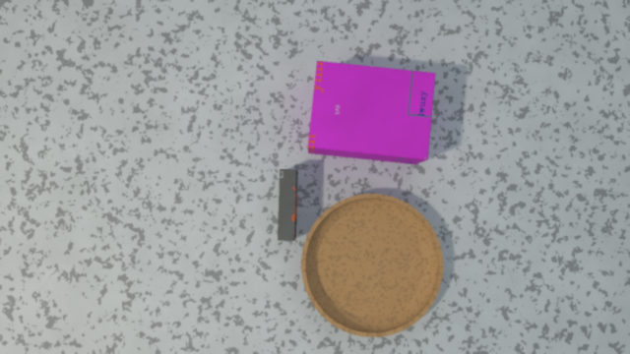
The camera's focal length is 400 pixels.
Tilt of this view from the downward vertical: 4 degrees
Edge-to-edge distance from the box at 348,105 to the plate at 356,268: 1.4 inches
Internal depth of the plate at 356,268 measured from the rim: 0.5 inches
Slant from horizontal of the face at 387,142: 0 degrees
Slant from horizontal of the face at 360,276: 0 degrees
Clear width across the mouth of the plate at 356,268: 5.2 inches
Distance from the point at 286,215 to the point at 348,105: 4.7 inches
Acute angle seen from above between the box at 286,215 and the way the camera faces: 0 degrees
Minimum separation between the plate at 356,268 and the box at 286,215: 0.4 inches
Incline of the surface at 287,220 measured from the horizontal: 0 degrees
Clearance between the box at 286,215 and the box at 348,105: 0.9 inches
